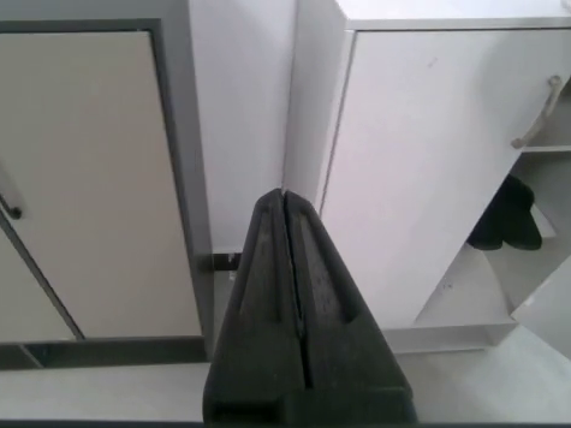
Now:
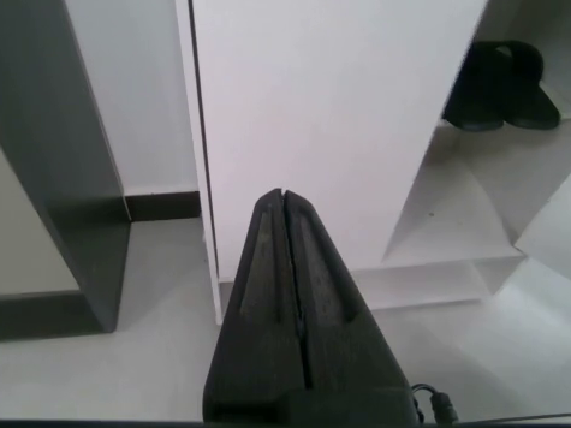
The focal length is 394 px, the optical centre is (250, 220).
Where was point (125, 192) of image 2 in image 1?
[214, 250]
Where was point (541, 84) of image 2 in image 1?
[533, 213]
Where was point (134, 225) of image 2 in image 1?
[216, 273]
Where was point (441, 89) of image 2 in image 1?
[461, 238]
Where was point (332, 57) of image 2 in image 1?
[396, 225]
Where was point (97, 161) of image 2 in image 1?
[207, 237]
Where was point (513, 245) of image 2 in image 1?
[510, 315]
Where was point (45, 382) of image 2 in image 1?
[166, 395]
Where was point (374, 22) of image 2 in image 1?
[423, 211]
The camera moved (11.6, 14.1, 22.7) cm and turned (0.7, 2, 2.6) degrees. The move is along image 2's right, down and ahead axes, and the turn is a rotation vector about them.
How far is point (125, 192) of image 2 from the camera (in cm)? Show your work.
In image 1: (214, 250)
Lens distortion: small
With the camera's turn undone = (214, 250) rotated by (-0.7, -2, -2.6) degrees = (202, 257)
Disparity in x = 202 - 125 = 77 px
Pixels from centre = 202 - 250 = -48 px
Depth = (focal length * move right - pixels from centre * move ahead) / disparity = (394 * 11.6 - (-48) * 22.7) / 77 = (4570.4 - (-1089.6)) / 77 = 5660 / 77 = 73.5 cm
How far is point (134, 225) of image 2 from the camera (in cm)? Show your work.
In image 1: (216, 273)
Lens distortion: small
With the camera's turn undone = (216, 273) rotated by (-0.7, -2, -2.6) degrees = (205, 280)
Disparity in x = 205 - 134 = 71 px
Pixels from centre = 205 - 250 = -45 px
Depth = (focal length * move right - pixels from centre * move ahead) / disparity = (394 * 11.6 - (-45) * 22.7) / 71 = (4570.4 - (-1021.5)) / 71 = 5591.9 / 71 = 78.8 cm
